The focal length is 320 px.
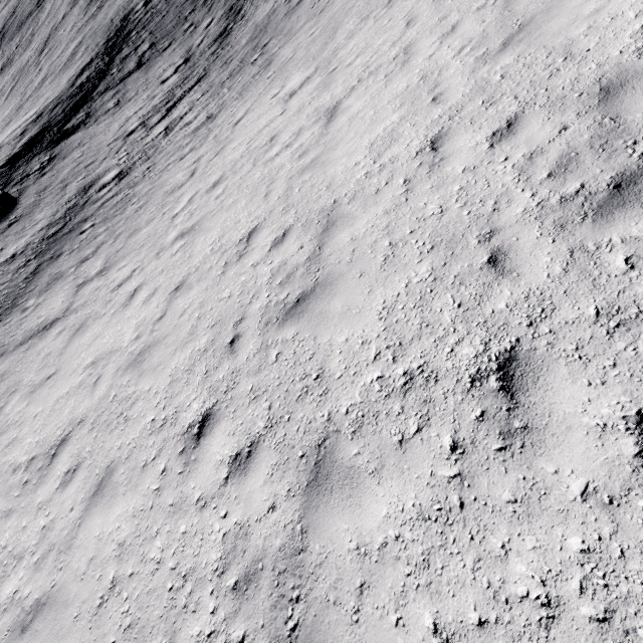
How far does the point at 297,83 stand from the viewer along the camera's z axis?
35.8ft

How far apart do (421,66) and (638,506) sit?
829 cm

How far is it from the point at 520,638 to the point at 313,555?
1742mm

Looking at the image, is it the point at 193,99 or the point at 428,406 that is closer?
the point at 428,406

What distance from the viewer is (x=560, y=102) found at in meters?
4.37

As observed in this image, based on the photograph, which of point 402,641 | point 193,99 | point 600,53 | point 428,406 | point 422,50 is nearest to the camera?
point 402,641

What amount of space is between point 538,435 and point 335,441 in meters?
1.97

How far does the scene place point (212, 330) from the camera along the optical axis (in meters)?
6.07

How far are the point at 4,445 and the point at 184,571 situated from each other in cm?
712

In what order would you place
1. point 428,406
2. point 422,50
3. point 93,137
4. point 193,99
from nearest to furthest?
point 428,406
point 422,50
point 193,99
point 93,137

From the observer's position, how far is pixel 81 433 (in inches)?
254

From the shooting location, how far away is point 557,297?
124 inches

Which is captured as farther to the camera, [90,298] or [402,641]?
[90,298]

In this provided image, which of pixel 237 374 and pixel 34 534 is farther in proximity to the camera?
pixel 34 534

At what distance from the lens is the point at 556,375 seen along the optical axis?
283cm

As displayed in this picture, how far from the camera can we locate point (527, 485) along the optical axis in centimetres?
256

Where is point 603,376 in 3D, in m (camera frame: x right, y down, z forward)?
(2.33, 0.45, 2.66)

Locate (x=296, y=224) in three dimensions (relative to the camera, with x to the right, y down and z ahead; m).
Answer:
(-0.50, -1.97, 6.52)

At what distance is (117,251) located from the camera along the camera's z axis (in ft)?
37.9

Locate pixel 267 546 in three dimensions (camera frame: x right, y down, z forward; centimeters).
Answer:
(-57, 240, 344)

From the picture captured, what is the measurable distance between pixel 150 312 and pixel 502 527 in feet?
25.9

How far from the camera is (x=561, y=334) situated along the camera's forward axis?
297 cm

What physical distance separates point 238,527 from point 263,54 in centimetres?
1822
